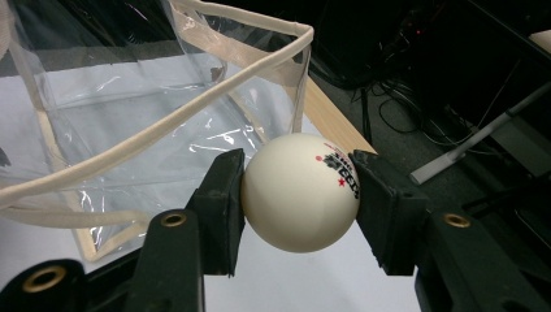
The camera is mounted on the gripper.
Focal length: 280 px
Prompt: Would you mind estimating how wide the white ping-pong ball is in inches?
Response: 1.4 inches

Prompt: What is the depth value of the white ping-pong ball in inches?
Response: 3.2 inches

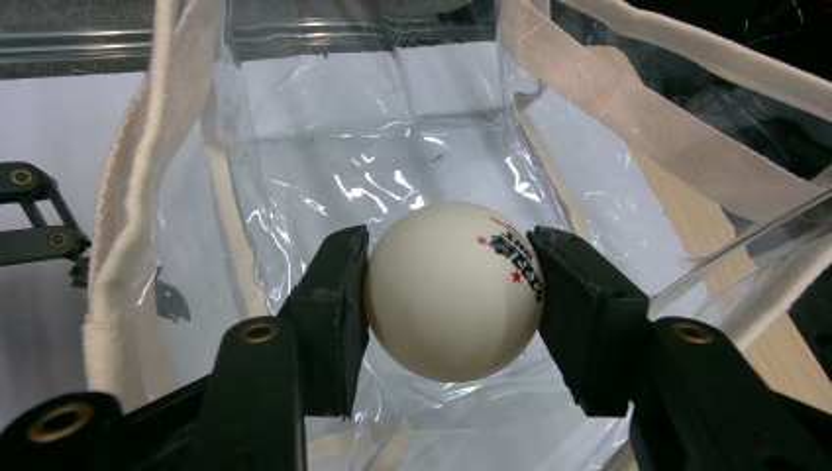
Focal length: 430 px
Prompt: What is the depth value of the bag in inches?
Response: 14.3 inches

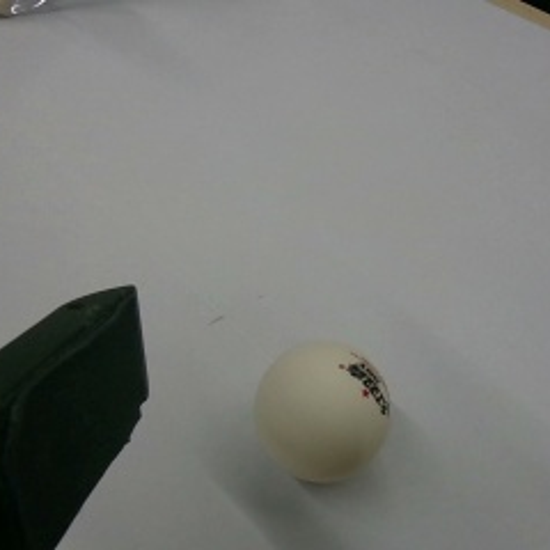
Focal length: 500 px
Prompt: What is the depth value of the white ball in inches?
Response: 5.1 inches

